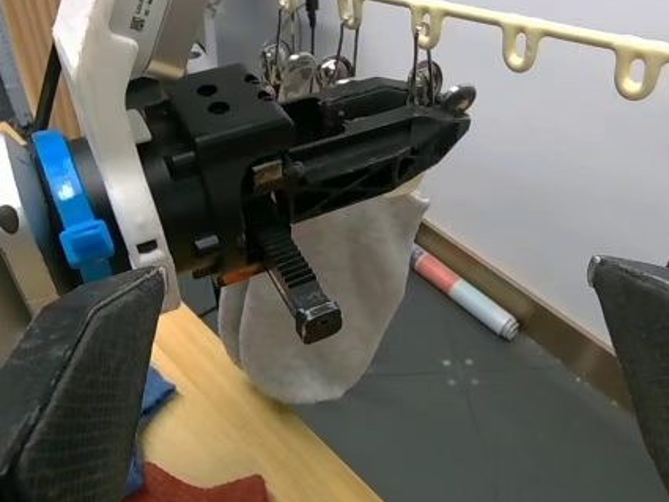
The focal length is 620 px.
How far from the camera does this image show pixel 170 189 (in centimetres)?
16.4

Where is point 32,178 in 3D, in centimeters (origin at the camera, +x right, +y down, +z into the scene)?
(-8.0, -1.9, 16.1)

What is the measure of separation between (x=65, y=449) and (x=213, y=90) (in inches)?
5.12

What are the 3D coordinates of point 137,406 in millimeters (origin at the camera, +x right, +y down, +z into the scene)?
(-30, 23, 94)

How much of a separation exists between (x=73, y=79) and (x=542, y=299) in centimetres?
116.6

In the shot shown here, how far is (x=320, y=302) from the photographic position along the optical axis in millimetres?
162

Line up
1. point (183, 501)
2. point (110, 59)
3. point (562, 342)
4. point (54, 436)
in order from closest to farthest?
point (54, 436)
point (110, 59)
point (183, 501)
point (562, 342)

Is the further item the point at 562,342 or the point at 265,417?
the point at 562,342

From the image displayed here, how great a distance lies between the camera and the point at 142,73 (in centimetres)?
15.5

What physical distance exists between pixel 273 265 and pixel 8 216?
69mm

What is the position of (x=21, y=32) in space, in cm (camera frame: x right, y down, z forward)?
(-23.4, -16.3, 44.3)

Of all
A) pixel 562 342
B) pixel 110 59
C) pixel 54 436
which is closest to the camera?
pixel 54 436

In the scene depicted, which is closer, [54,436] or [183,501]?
[54,436]

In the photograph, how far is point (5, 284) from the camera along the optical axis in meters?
0.150

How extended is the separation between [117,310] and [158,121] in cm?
9.6

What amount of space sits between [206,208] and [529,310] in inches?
44.36

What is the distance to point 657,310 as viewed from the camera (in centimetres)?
8.8

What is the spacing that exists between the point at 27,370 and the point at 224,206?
0.343ft

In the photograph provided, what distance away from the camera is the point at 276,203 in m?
0.184

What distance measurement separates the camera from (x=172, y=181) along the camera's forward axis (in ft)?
0.538

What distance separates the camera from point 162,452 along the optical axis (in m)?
0.349

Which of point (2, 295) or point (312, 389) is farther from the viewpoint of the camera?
point (312, 389)

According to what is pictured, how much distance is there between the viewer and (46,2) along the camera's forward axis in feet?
1.436
